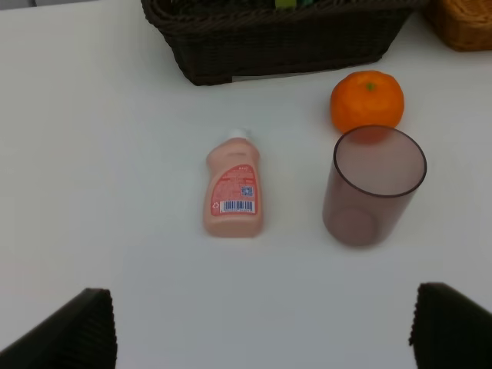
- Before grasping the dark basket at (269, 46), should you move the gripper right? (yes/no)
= yes
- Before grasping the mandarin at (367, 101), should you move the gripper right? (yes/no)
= yes
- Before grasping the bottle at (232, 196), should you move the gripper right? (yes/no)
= no
